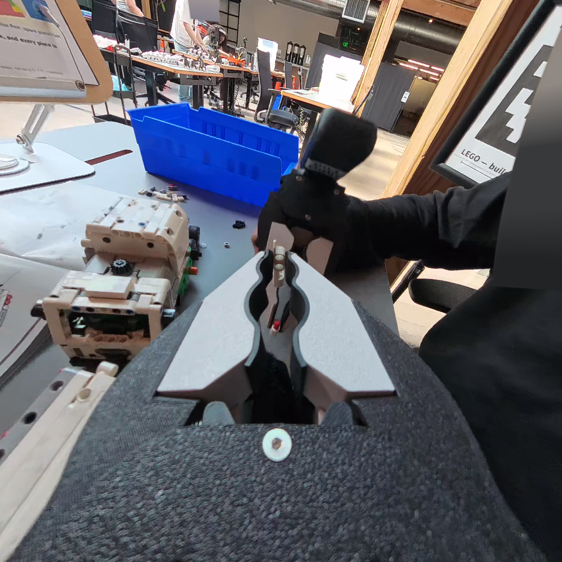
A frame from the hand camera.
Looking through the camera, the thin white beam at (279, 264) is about 14 centimetres away.
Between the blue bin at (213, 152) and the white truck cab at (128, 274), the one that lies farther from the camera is the blue bin.
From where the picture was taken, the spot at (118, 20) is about 273 centimetres away.
